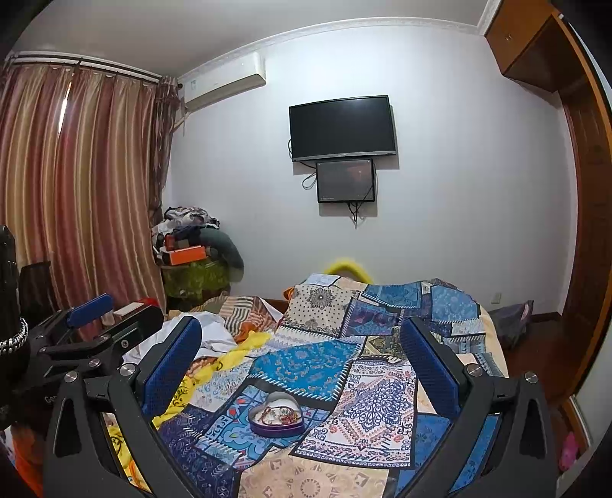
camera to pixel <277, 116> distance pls 164.5 centimeters
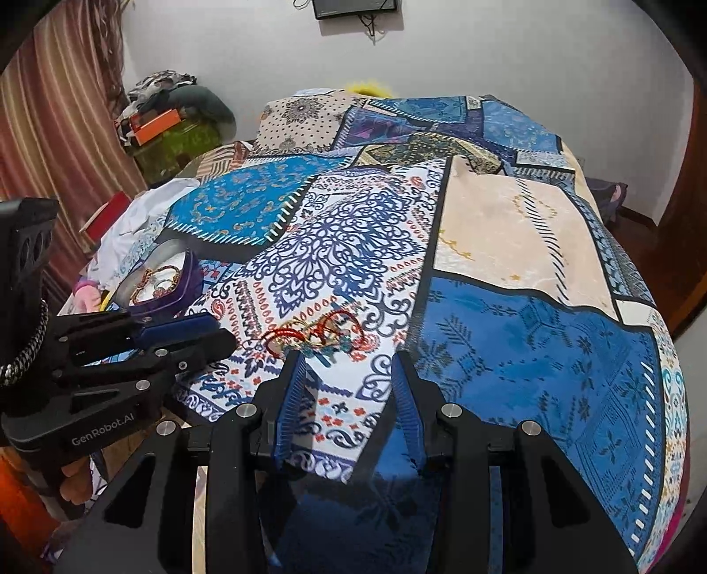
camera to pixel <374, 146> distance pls 42.7 centimeters
